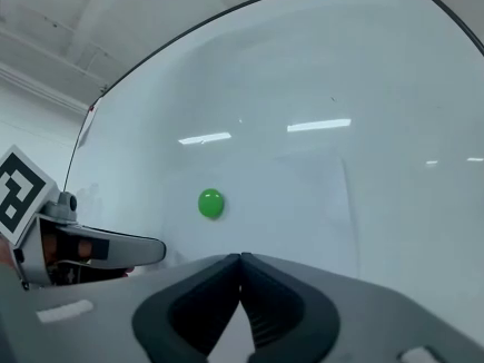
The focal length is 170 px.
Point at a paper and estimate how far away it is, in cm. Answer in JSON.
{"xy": [296, 209], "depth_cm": 13.9}
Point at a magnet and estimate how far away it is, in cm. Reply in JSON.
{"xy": [210, 202], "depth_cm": 16.9}
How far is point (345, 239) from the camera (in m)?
0.115
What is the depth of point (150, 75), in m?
0.349
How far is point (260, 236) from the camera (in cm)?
14.5
